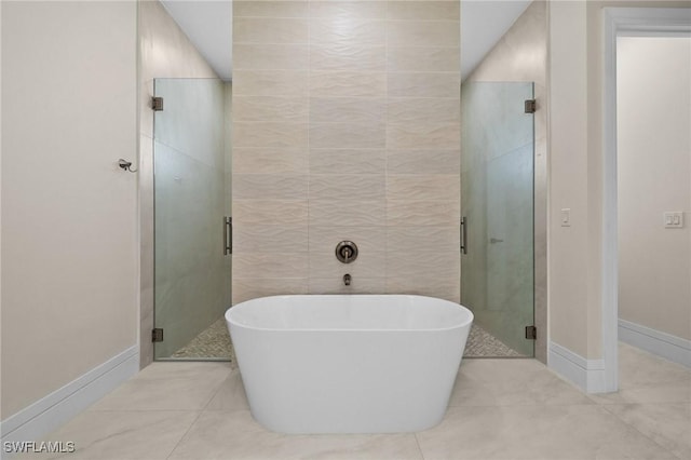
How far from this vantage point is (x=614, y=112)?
6.75ft

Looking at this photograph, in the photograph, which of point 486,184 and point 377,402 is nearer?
point 377,402

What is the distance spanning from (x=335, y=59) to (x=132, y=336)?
7.34 ft

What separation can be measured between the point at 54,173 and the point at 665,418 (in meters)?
3.14

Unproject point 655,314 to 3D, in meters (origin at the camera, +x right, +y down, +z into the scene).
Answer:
(2.28, 0.62, 2.71)

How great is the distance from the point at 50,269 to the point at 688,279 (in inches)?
147

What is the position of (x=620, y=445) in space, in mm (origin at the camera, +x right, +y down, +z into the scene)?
(1172, 919, 1577)

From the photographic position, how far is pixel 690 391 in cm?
211

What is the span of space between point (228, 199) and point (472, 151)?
207 cm

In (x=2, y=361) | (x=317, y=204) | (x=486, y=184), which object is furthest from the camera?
(x=486, y=184)

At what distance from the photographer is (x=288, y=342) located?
5.18ft

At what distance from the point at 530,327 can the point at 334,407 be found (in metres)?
1.67

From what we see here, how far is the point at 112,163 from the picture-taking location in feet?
7.03

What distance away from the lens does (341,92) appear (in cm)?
247

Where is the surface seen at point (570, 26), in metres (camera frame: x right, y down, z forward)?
(1.36, -1.23, 2.23)

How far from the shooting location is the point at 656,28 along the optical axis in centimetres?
212

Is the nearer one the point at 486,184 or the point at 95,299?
the point at 95,299

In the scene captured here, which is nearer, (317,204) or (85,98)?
(85,98)

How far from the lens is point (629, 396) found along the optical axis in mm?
2039

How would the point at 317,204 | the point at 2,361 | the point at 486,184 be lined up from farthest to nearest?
1. the point at 486,184
2. the point at 317,204
3. the point at 2,361

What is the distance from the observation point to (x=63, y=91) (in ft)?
5.77

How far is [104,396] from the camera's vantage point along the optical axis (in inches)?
80.7

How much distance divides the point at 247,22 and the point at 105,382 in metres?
2.37
